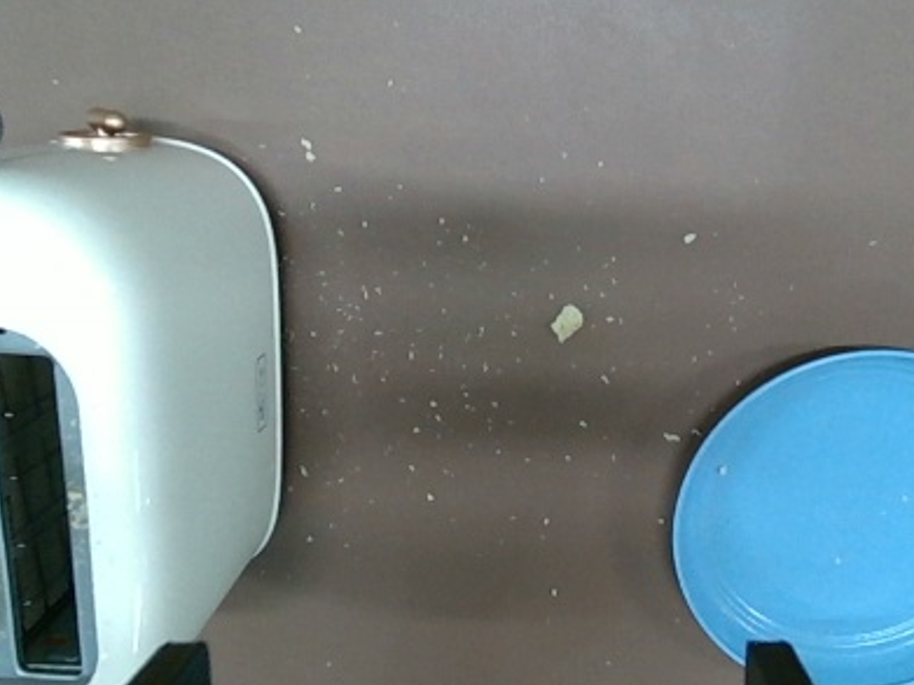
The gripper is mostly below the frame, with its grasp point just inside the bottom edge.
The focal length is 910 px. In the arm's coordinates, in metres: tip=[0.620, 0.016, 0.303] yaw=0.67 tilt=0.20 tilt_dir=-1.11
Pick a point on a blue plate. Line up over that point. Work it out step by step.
Blue plate: pixel (866, 508)
Where the gripper would land: (541, 272)
Error right in the image ≈ 0.171 m
Error up in the image ≈ -0.130 m
Image right, in the arm's axes = (cos(yaw), sin(yaw)) = (cos(0.67), sin(0.67)) = (0.784, 0.621)
Image up, in the arm's axes = (-sin(yaw), cos(yaw)) = (-0.621, 0.784)
Move = error right · image right + error up · image up = 0.171 · (0.784, 0.621) + (-0.130) · (-0.621, 0.784) = (0.215, 0.004) m
Target = tip + move = (0.620, 0.016) + (0.215, 0.004) = (0.835, 0.020) m
Length of the move = √(0.215² + 0.004²) = 0.215 m
Lined up already (within 0.02 m)? 0.215 ≥ 0.02, so no
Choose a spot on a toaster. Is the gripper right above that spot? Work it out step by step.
Toaster: pixel (87, 279)
Where the gripper would land: (541, 272)
Error right in the image ≈ -0.147 m
Error up in the image ≈ 0.038 m
Image right, in the arm's axes = (cos(yaw), sin(yaw)) = (cos(0.67), sin(0.67)) = (0.784, 0.621)
Image up, in the arm's axes = (-sin(yaw), cos(yaw)) = (-0.621, 0.784)
Move = error right · image right + error up · image up = -0.147 · (0.784, 0.621) + 0.038 · (-0.621, 0.784) = (-0.139, -0.061) m
Target = tip + move = (0.620, 0.016) + (-0.139, -0.061) = (0.481, -0.045) m
Length of the move = √((-0.139)² + (-0.061)²) = 0.152 m
Lined up (within 0.02 m)? 0.152 ≥ 0.02, so no
